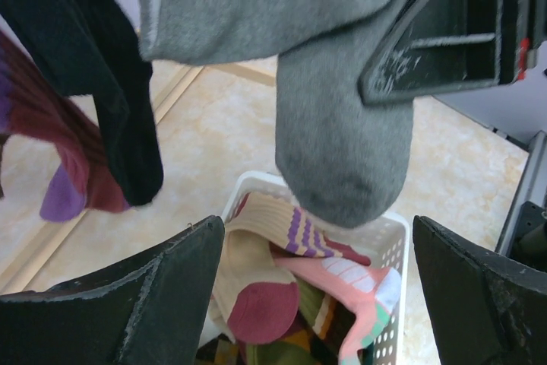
In image terms, the vertical direction the white basket at (379, 239) must move to reach the grey sock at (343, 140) is up.
Distance to the camera of the grey sock, compared with the white basket at (379, 239): closer.
Sideways direction for the white basket at (379, 239) to reach alignment with the gripper, in image terms: left.
In the image, the sideways direction away from the grey sock for the gripper is left.
